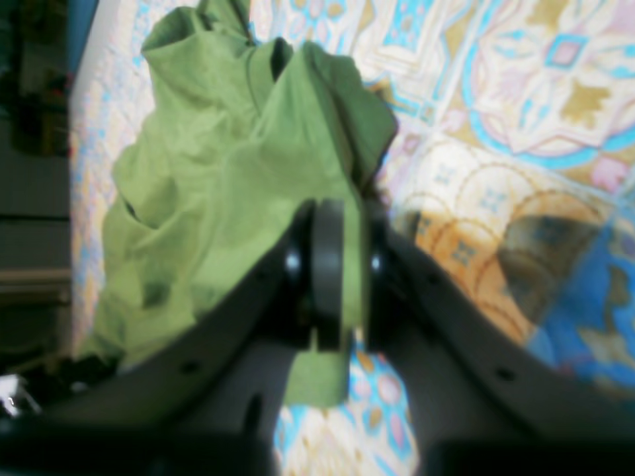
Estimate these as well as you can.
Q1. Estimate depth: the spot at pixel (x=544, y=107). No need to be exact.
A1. 14 centimetres

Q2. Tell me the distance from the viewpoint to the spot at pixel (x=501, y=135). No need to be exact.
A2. 15 centimetres

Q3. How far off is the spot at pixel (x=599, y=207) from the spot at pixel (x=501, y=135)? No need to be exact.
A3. 5 centimetres

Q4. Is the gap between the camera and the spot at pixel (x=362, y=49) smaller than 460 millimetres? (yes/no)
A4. yes

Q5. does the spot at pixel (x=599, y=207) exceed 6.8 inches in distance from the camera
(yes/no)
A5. no

